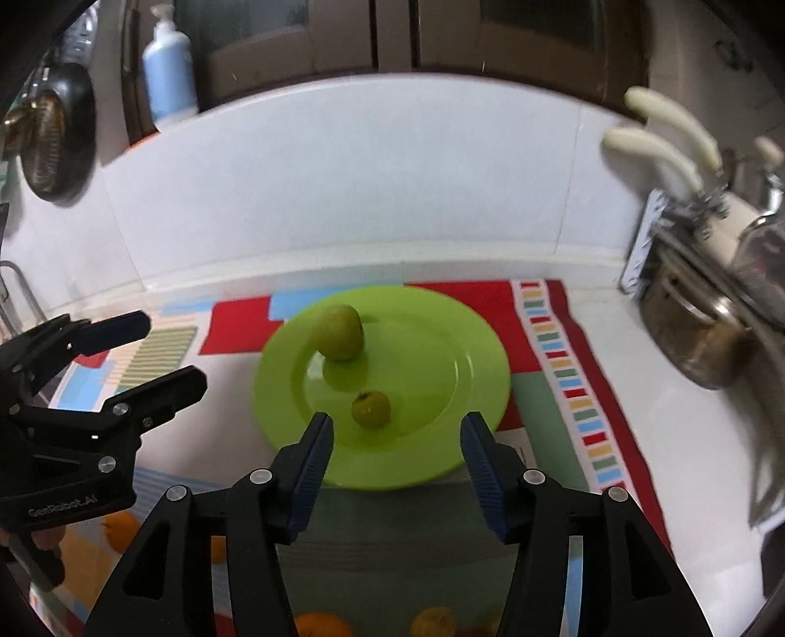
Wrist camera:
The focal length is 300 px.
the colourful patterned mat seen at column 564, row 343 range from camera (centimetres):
28.8
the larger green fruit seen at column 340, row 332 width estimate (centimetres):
4.6
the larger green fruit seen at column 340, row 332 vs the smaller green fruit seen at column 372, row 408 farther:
larger green fruit
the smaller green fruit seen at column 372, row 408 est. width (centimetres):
2.8
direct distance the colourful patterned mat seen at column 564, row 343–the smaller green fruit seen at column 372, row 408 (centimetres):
21.6
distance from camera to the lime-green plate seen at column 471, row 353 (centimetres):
26.5
